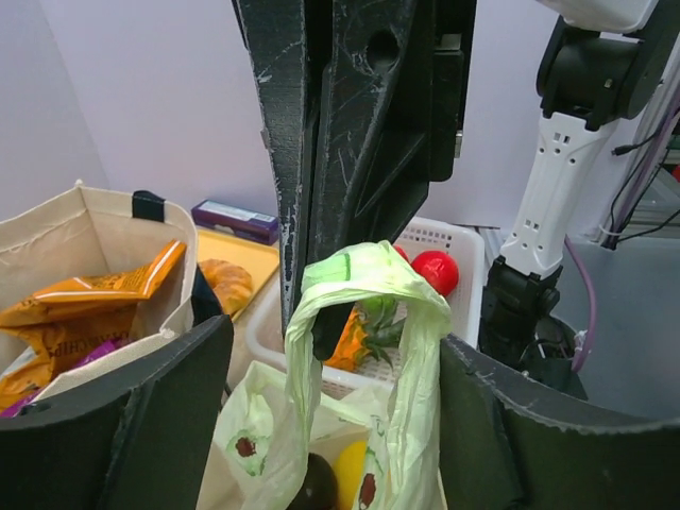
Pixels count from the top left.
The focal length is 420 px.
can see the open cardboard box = 0
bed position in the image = can't see any bed
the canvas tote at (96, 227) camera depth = 19 inches
